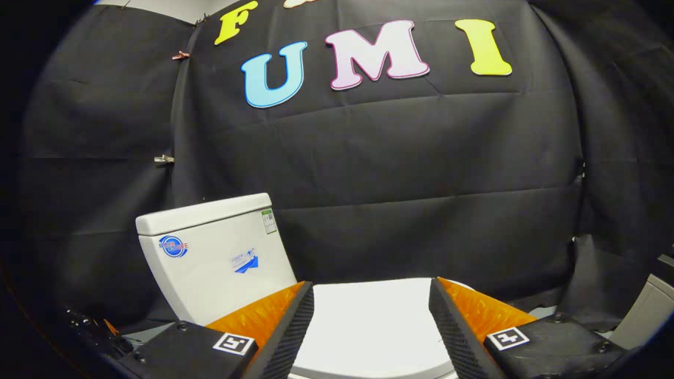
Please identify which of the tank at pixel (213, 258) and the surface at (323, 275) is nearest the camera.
The tank at pixel (213, 258)

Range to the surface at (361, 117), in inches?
31.0 inches

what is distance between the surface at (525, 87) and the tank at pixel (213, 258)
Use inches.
42.3 inches

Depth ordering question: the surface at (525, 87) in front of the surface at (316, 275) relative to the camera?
Yes

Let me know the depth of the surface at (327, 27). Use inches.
31.3 inches

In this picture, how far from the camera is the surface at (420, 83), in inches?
28.0 inches

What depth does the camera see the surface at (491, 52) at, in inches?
23.7 inches

